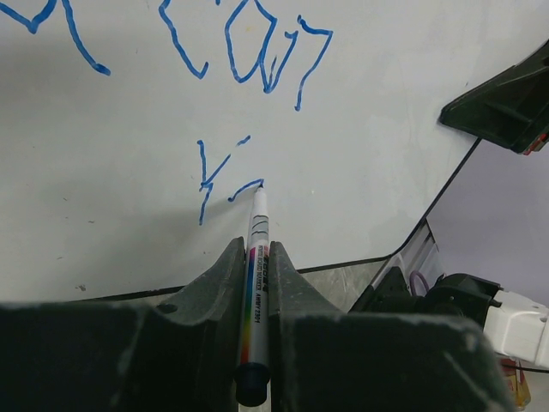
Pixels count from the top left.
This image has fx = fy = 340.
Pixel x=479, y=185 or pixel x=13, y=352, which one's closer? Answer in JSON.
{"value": "pixel x=13, y=352"}
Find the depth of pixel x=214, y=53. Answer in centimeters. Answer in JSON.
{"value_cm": 14.6}
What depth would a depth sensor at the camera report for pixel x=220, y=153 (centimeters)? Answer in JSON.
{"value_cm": 18.1}
